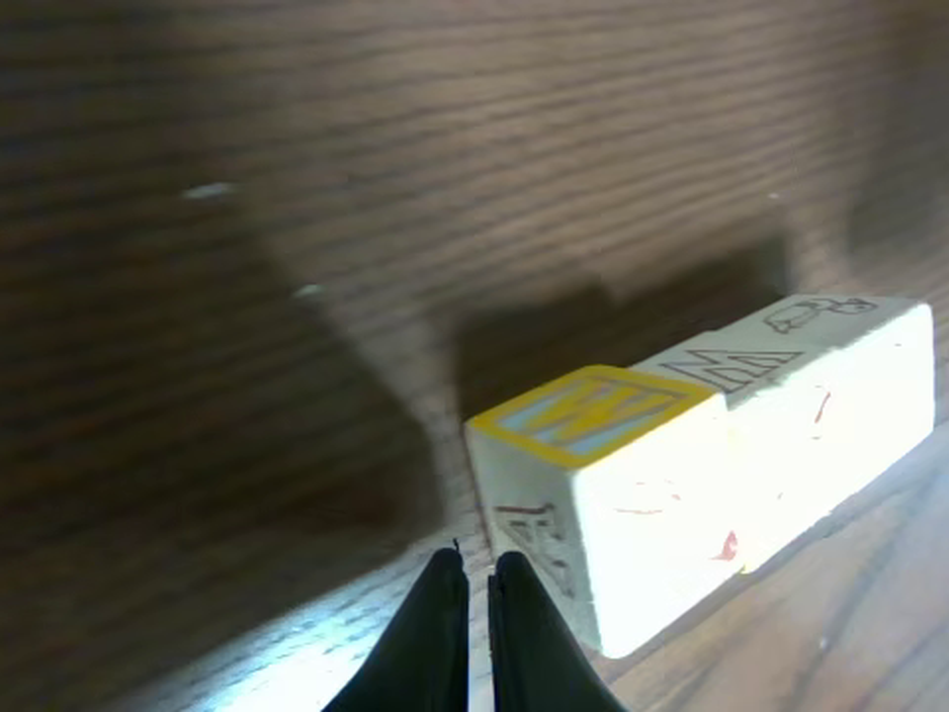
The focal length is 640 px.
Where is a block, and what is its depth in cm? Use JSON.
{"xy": [600, 453], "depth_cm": 8.5}
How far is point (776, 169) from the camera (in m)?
0.14
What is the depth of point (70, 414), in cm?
7.7
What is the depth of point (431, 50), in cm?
9.6
